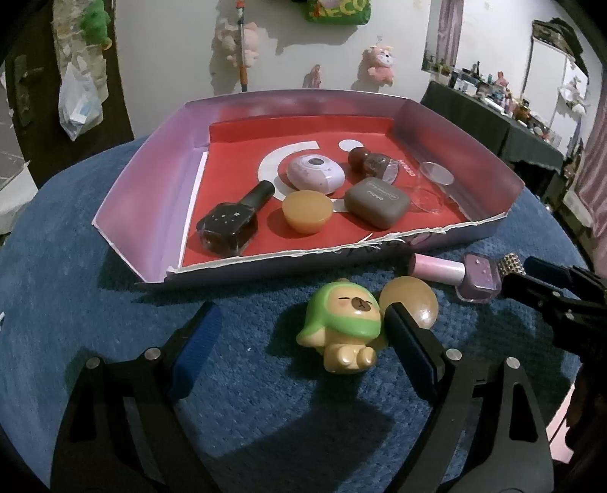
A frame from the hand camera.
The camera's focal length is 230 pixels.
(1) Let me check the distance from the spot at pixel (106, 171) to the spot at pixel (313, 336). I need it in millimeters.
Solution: 371mm
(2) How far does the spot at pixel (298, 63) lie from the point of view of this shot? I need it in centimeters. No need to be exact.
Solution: 96cm
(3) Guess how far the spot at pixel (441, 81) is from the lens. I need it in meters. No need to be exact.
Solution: 1.04m
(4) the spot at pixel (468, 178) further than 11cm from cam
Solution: yes
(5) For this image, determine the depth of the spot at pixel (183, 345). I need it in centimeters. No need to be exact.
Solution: 7cm
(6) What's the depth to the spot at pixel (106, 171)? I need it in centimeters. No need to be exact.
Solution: 25cm
